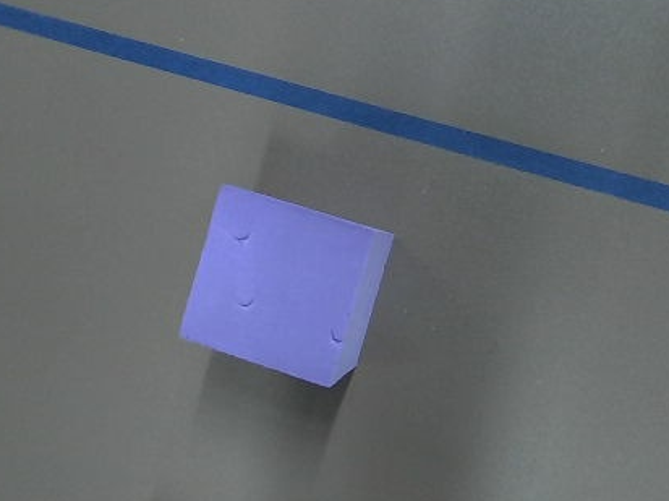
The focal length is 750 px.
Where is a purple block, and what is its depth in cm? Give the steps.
Pixel: (289, 274)
Opposite edges: (262, 363), (308, 209)
Size in the image = √((308 - 262)² + (363 - 209)²) = 161 px
Actual size ≈ 5.9 cm
Depth = focal length · actual size / size in the image = 750 · 5.9 / 161 = 27.5 cm
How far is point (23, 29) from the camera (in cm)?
35.6
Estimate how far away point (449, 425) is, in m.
0.33
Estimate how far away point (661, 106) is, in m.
0.30
